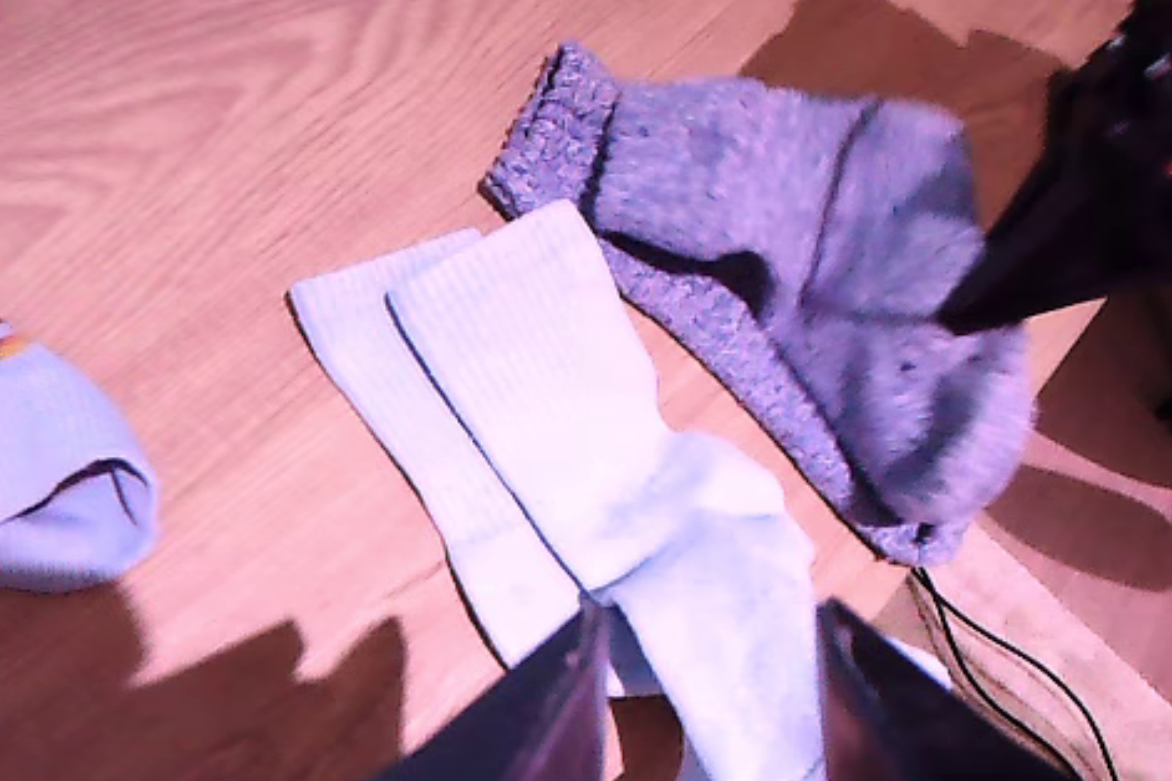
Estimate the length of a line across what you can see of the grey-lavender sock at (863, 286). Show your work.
Physical span ≈ 18.1 cm
Edges: (641, 85), (1026, 434)
Apparent span = √((1026 − 641)² + (434 − 85)²) = 520 px
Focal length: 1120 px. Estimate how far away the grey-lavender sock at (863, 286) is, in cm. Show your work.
Depth = focal length × physical span / apparent span = 1120 × 18.1 / 520 = 39.0 cm
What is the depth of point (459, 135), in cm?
40.7
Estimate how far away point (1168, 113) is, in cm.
30.9
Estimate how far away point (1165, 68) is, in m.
0.312
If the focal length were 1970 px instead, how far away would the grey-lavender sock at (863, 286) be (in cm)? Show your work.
Depth = focal length × physical span / apparent span = 1970 × 18.1 / 520 = 68.6 cm
